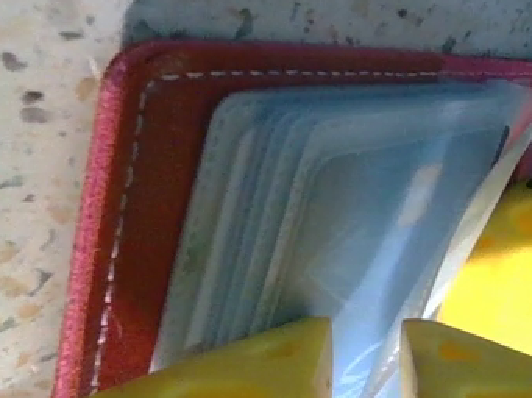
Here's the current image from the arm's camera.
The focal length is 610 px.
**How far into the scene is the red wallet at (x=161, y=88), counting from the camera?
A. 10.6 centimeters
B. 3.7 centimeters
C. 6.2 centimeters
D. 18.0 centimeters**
C.

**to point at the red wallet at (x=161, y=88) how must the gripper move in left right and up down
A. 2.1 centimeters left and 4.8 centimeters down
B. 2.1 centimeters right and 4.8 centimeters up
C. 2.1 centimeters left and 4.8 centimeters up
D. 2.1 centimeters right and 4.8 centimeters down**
C.

